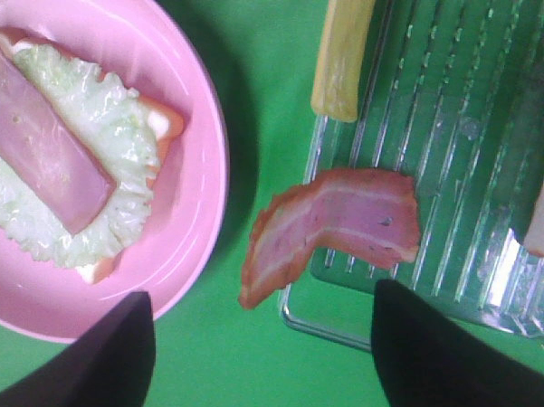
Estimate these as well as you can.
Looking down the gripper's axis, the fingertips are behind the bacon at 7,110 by 14.7 cm.
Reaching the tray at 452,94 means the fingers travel 9.8 cm right, 4.2 cm up and 12.2 cm forward.
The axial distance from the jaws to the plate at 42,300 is 14.1 cm.
